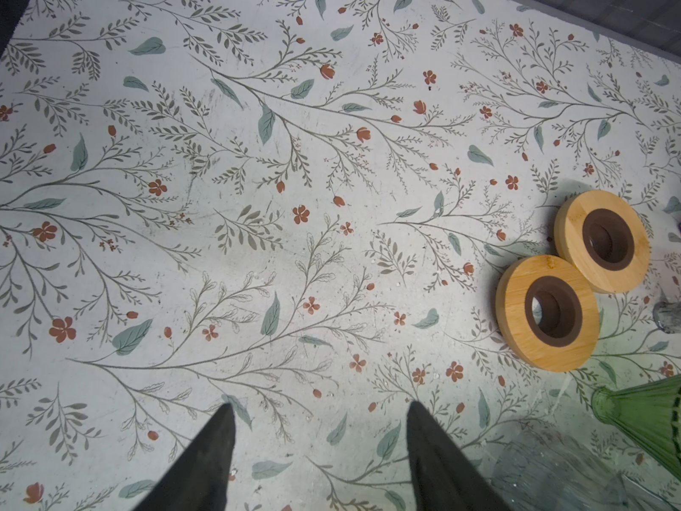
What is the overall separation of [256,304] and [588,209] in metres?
0.341

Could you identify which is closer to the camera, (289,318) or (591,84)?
(289,318)

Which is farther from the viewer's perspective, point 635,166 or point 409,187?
point 635,166

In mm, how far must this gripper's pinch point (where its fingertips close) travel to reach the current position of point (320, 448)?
172

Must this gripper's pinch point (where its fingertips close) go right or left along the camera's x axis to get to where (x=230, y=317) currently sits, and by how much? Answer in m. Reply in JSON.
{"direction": "left", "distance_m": 0.086}

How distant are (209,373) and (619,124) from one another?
1.754 ft

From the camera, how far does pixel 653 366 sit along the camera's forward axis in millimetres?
328

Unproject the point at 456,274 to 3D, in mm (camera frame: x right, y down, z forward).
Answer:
(113, 17, 294)

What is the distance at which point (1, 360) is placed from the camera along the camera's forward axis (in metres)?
0.194

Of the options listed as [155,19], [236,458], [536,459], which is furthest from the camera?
[155,19]

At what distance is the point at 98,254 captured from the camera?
0.221 metres

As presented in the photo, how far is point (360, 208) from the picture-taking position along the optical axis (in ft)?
0.928

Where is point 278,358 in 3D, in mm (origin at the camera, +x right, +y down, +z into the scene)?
(-54, 82, 240)

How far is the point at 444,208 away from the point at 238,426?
269mm

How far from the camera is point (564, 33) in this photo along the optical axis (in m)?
0.392

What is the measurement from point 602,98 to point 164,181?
1.698 ft

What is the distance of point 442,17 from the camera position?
0.351 meters

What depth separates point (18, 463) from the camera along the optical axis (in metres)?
0.186

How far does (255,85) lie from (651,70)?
52.0 centimetres

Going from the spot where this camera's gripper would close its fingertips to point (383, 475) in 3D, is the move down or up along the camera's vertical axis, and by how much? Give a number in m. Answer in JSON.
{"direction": "down", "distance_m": 0.121}

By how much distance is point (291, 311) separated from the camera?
249 millimetres

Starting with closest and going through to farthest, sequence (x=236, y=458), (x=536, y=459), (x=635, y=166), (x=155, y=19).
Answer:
1. (x=236, y=458)
2. (x=536, y=459)
3. (x=155, y=19)
4. (x=635, y=166)

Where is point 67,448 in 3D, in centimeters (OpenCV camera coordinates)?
(-20.0, 13.2, 19.5)

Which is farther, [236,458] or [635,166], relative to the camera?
[635,166]

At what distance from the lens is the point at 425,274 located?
0.286 metres

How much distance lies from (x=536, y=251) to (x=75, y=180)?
44.6 centimetres

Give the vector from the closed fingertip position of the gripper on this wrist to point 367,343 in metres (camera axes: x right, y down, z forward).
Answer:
(0.031, 0.023, 0.167)
